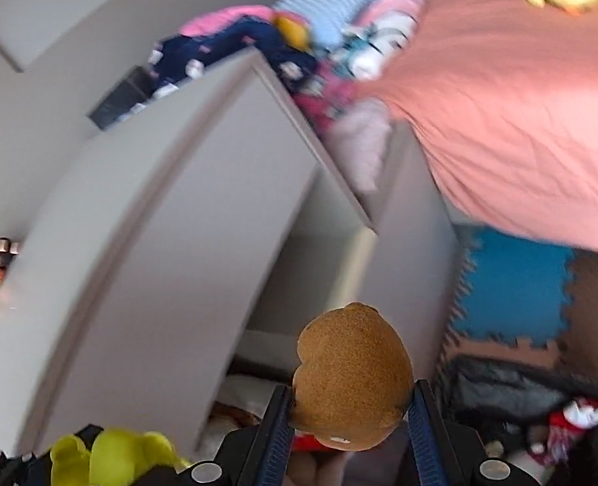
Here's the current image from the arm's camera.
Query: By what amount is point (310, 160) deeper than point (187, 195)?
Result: 141 mm
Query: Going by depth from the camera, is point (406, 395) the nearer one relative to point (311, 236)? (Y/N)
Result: Y
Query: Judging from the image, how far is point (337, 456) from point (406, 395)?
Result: 796 mm
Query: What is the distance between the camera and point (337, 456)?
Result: 783 mm
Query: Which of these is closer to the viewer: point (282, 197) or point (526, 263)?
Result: point (282, 197)
